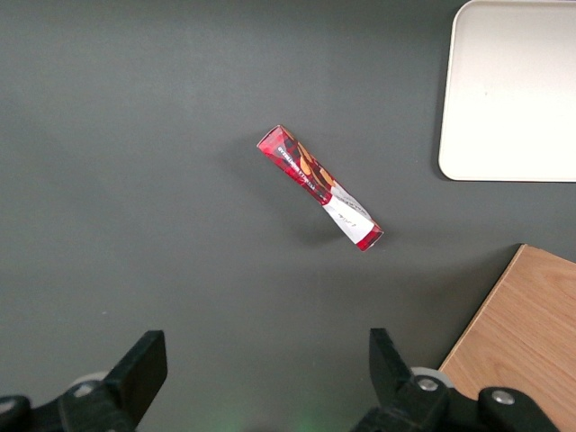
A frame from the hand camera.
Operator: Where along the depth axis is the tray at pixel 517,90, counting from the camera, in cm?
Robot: 54.2
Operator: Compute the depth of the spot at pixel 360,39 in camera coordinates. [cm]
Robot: 52.4
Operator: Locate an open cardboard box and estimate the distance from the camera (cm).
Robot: not in view
